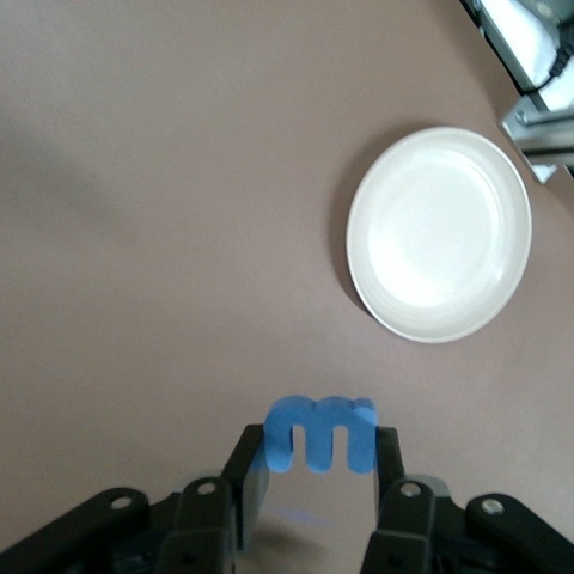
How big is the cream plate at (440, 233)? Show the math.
Real span ≈ 20.2 cm
Opposite edges: (438, 127), (438, 342)
Span in pixels = 342 − 127 = 215 px
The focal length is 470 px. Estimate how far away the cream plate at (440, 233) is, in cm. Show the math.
Distance from the camera = focal length × real span / span in pixels = 470 × 20.2 / 215 = 44.2 cm
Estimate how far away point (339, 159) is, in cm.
40.8
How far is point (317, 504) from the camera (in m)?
0.477
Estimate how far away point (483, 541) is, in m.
0.103
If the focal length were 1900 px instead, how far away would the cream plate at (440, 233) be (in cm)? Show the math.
Distance from the camera = focal length × real span / span in pixels = 1900 × 20.2 / 215 = 178.5 cm
